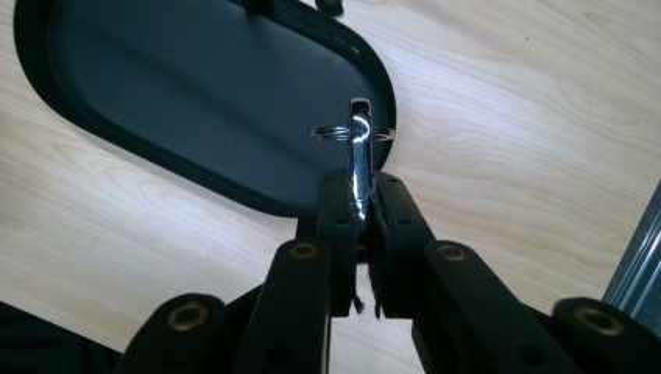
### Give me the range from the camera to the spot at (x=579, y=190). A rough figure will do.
About 286 millimetres

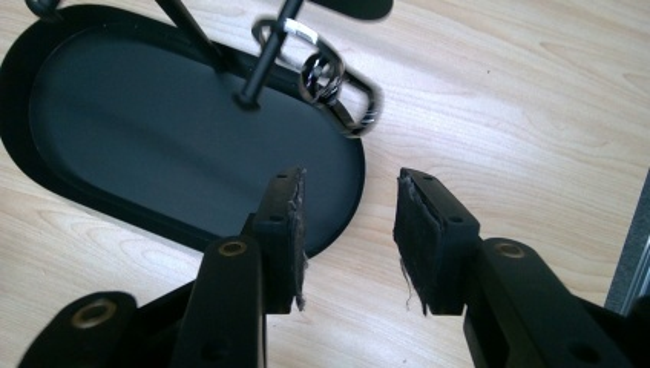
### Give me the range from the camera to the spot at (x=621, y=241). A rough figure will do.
About 279 millimetres

